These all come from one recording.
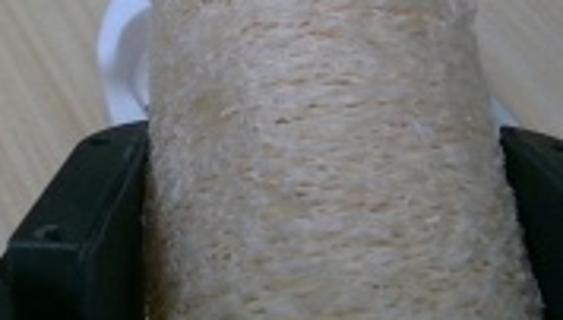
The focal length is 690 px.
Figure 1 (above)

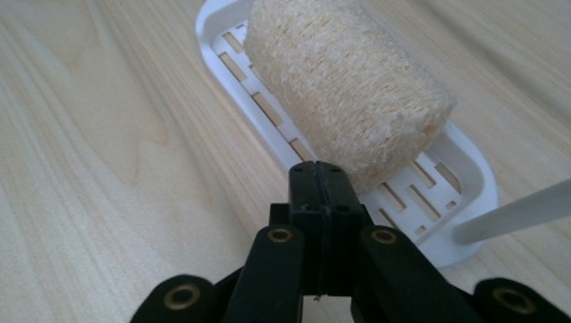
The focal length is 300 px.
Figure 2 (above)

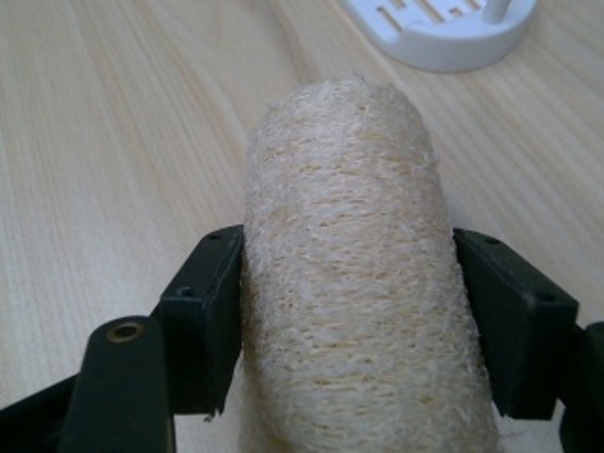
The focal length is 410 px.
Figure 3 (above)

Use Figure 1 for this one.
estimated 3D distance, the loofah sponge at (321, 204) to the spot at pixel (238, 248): 10 mm
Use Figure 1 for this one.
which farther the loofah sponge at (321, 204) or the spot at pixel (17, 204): The spot at pixel (17, 204)
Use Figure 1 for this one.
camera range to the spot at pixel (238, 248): 75 mm
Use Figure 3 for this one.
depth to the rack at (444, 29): 149 mm
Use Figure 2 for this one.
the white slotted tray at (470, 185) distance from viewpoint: 125 mm
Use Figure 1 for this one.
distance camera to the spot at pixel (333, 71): 79 mm
